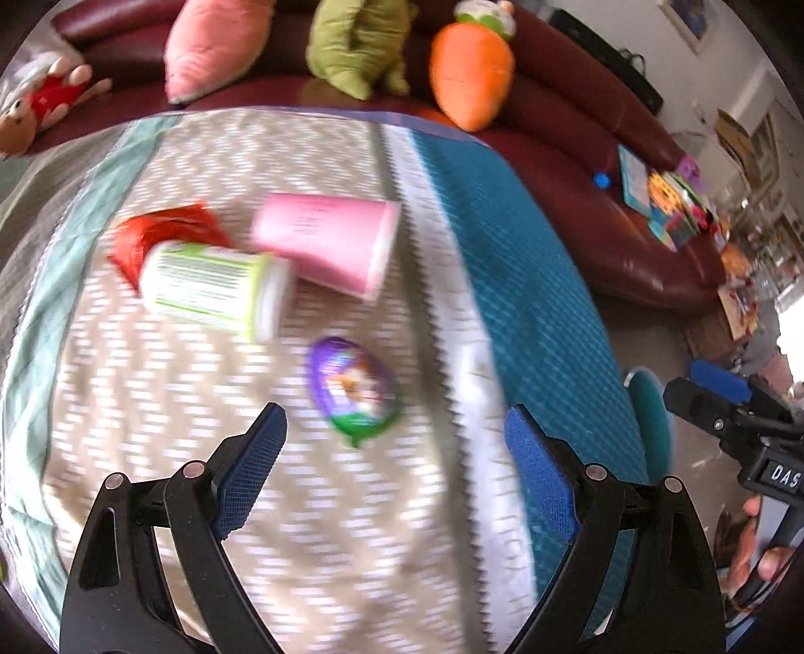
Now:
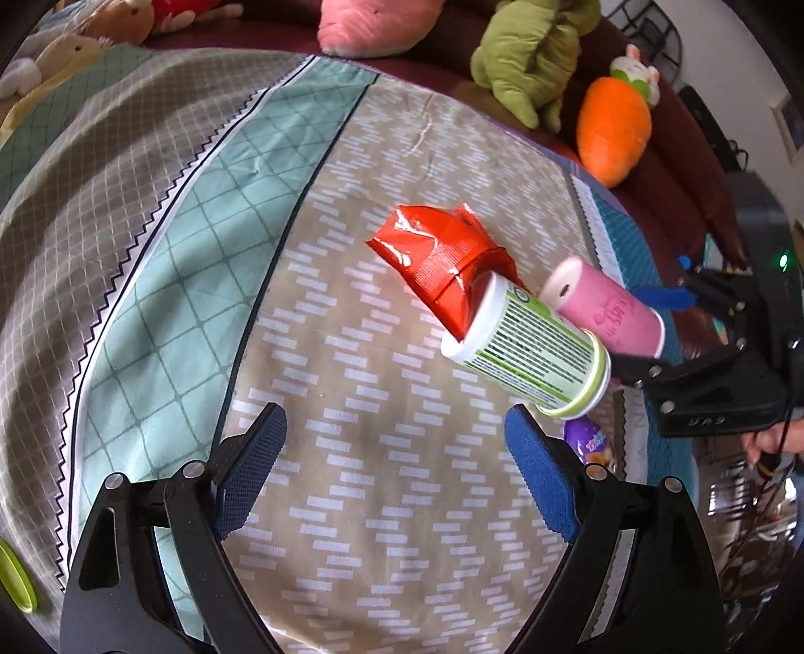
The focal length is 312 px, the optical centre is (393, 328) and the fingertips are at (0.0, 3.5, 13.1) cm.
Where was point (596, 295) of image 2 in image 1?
[286, 216]
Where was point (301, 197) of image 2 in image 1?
[94, 242]
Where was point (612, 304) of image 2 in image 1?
[305, 217]
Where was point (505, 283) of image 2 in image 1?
[165, 245]
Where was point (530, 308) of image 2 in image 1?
[182, 254]
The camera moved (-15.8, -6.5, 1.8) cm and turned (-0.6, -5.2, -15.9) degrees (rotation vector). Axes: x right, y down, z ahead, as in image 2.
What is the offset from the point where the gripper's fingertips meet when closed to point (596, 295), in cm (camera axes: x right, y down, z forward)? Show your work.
Same point in image 1: (286, 216)
Lens distortion: too large to triangulate
Estimated depth ≈ 16.5 cm
Right of the camera ≈ 12.7 cm
Down from the camera ≈ -2.1 cm
From the fingertips = (right, down, depth) - fingertips = (12.7, -2.1, 16.5) - (0.0, 3.5, 13.1) = (12.7, -5.6, 3.4) cm
Between the fingers? no
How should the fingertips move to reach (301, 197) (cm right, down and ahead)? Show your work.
Same point in image 1: (94, 242)
Lens distortion: too large to triangulate
Estimated depth ≈ 17.5 cm
Right of the camera ≈ -5.7 cm
Down from the camera ≈ -8.1 cm
From the fingertips = (right, down, depth) - fingertips = (-5.7, -8.1, 17.5) - (0.0, 3.5, 13.1) = (-5.7, -11.6, 4.4) cm
Between the fingers? no
